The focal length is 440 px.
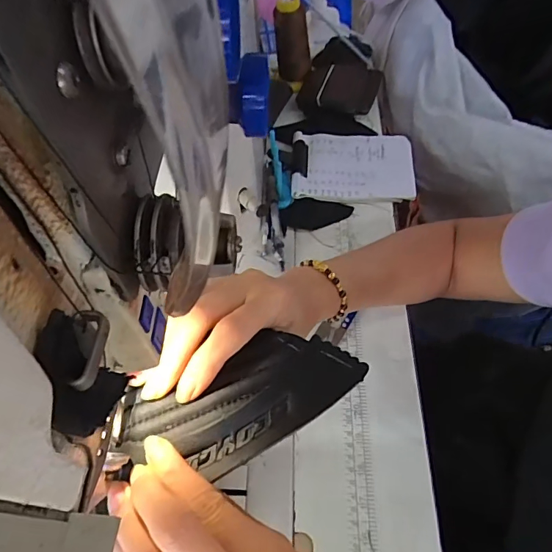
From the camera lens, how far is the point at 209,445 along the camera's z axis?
216 millimetres

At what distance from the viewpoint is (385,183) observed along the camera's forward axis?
0.518 meters

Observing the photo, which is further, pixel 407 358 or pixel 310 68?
pixel 310 68

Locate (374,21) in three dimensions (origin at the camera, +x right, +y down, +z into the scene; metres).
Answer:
(0.154, -0.398, 0.691)

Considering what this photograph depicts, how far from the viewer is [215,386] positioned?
0.234 m

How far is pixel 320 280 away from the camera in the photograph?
1.088 ft

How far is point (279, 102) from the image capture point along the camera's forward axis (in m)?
0.634

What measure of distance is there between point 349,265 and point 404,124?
337 mm

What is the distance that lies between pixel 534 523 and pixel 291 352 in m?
0.236

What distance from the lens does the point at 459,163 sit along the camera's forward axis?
542 millimetres

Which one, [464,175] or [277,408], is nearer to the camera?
[277,408]

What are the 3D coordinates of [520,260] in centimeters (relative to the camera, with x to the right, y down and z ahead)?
(18.4, -1.2, 33.1)

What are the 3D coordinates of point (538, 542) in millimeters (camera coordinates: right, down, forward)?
(183, 186, 309)

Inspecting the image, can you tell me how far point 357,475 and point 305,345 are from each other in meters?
0.197

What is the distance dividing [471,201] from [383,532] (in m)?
0.420

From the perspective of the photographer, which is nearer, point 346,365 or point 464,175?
point 346,365

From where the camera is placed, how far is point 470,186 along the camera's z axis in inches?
22.15

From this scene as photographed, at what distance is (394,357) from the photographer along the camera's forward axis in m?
0.419

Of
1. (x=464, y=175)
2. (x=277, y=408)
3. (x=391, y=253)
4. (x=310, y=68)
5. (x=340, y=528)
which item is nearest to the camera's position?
(x=277, y=408)

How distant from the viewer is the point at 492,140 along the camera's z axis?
0.506 m

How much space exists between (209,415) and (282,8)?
0.528m

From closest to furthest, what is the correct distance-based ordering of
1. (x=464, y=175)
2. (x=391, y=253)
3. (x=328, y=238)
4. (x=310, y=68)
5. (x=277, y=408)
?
1. (x=277, y=408)
2. (x=391, y=253)
3. (x=328, y=238)
4. (x=464, y=175)
5. (x=310, y=68)

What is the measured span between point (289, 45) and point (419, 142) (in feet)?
0.716
